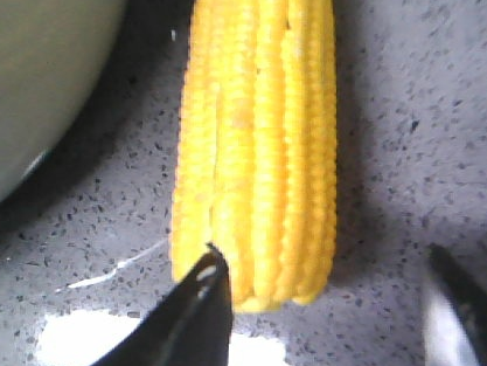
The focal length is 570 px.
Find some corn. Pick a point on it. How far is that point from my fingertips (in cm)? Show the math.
Where the fingertips would meet: at (325, 289), depth ≈ 11.7 cm
Corn: at (254, 195), depth ≈ 16.3 cm
Forward = object depth - fingertip depth = 16.3 - 11.7 = 4.6 cm
Right of the fingertips ≈ -2.0 cm
Down from the fingertips ≈ -1.4 cm
Straight-line distance = sqrt(forward^2 + right^2 + down^2) = sqrt(4.6^2 + (-2.0)^2 + (-1.4)^2) = 5.2 cm
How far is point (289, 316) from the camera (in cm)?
19.7
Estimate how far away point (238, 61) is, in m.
0.172
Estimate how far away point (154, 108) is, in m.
0.228
